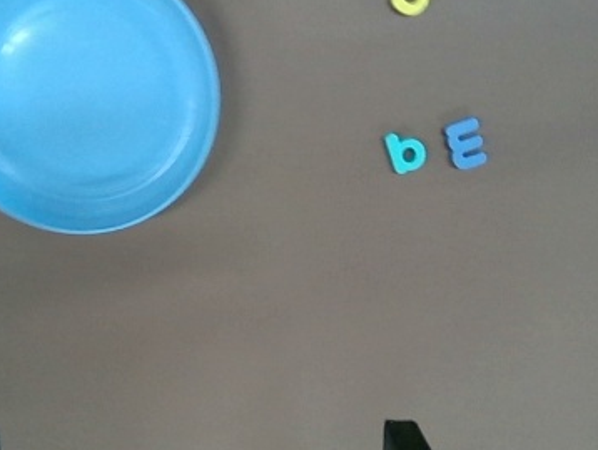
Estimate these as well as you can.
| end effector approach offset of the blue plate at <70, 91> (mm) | 306 |
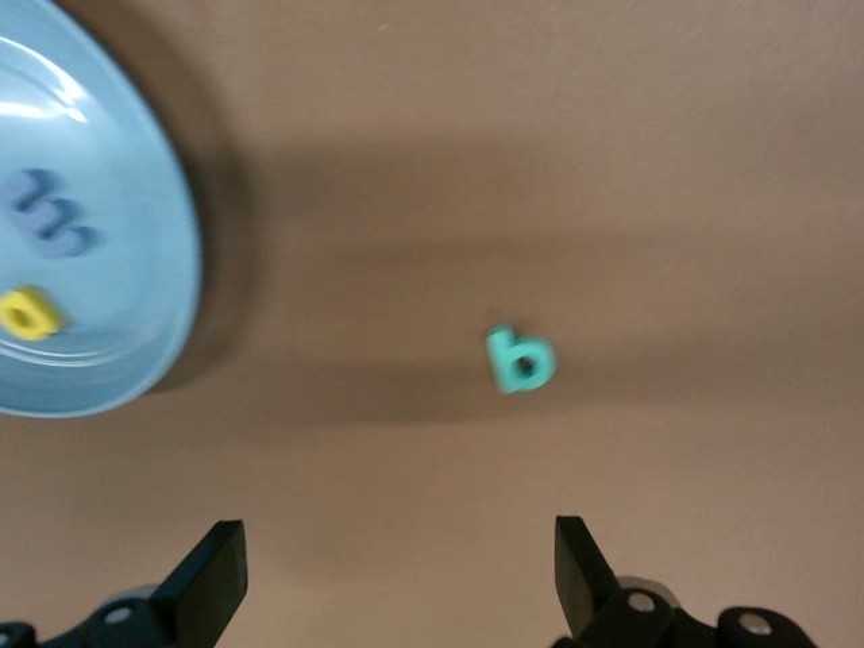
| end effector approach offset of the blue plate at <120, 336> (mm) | 91 |
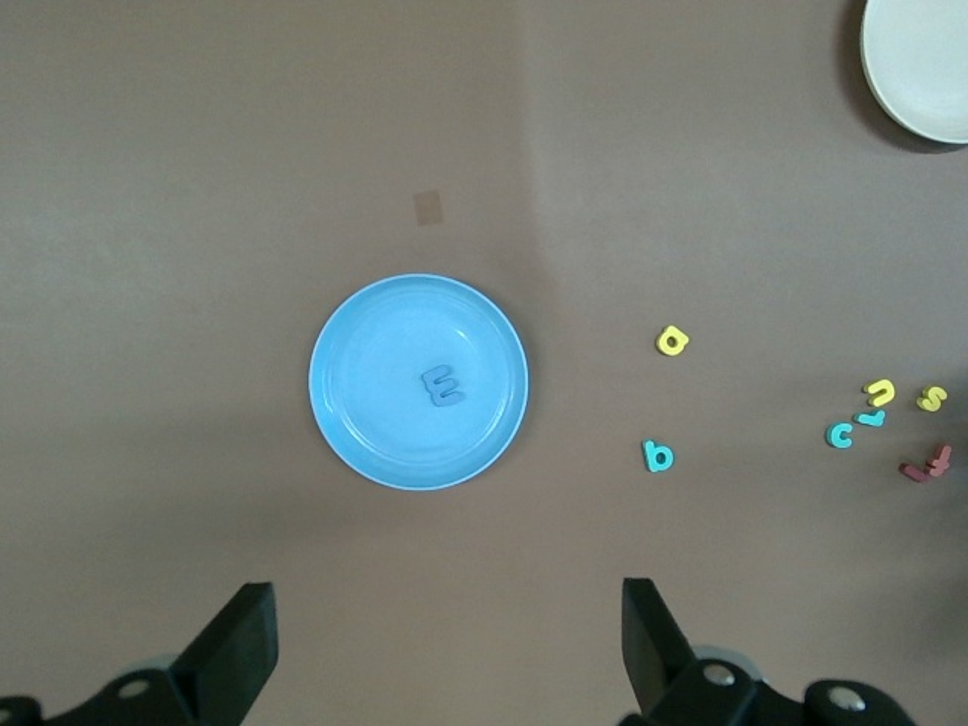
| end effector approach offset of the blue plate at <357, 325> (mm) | 379 |
